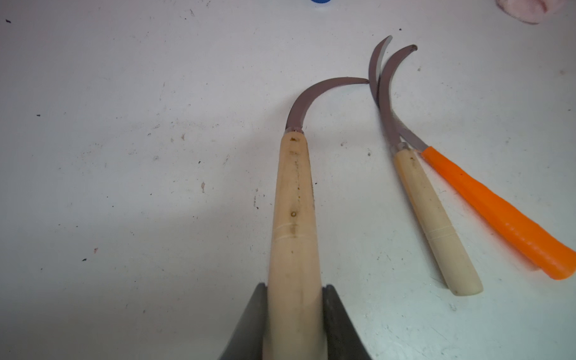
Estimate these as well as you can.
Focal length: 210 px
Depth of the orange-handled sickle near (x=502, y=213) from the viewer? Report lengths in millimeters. Roughly 192 mm from the viewpoint.
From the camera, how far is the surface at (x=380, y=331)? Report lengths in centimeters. About 17.9 cm.
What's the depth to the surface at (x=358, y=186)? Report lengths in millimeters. I'd say 220 mm.
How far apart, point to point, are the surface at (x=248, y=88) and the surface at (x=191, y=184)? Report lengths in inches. It comes to 5.1 in.
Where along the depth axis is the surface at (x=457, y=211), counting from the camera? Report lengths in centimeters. 21.1 cm.
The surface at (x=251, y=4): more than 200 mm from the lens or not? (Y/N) Y
